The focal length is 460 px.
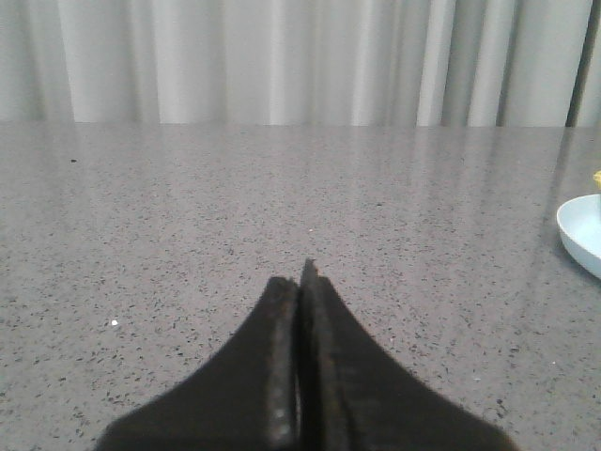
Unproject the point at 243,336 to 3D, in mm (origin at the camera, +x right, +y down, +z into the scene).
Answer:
(-11, 25, 87)

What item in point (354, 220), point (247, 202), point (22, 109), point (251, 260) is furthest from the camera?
point (22, 109)

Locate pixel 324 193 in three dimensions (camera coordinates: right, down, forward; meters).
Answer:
(0.023, -0.011, 0.450)

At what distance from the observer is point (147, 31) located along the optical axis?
0.700m

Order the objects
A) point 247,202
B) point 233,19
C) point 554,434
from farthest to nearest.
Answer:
point 233,19 > point 247,202 > point 554,434

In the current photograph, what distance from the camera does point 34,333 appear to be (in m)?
0.249

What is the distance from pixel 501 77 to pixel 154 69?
547 mm

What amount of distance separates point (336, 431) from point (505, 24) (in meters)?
0.766

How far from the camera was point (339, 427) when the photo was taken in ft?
0.215

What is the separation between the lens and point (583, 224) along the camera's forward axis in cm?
36.9

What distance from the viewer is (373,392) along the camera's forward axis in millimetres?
69

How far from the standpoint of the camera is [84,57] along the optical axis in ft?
2.285

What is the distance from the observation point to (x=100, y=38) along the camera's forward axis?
0.698m

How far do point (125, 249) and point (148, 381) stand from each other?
0.470 feet

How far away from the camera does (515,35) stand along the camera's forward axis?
2.372ft

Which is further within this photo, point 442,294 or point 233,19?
point 233,19

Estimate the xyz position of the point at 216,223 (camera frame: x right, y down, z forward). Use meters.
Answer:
(-0.071, 0.015, 0.382)

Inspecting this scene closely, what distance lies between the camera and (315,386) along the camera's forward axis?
0.083 m

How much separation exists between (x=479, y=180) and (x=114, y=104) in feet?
1.846

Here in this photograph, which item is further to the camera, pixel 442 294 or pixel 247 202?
pixel 247 202

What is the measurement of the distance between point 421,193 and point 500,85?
39.5cm

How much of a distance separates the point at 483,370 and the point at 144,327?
177 millimetres

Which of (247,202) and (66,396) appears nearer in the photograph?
(66,396)
